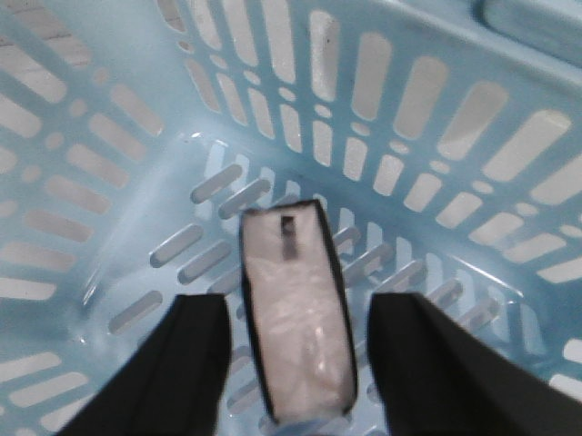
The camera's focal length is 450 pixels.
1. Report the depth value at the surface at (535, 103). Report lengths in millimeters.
131 millimeters.
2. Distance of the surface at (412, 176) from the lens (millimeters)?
216 millimeters from the camera.
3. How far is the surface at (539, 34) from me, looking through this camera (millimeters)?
Close to 113 millimeters.
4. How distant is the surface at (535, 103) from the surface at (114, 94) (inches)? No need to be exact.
It's about 8 inches.
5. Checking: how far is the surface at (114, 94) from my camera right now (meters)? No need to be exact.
Around 0.23 meters.
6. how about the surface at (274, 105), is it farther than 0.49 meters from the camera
no
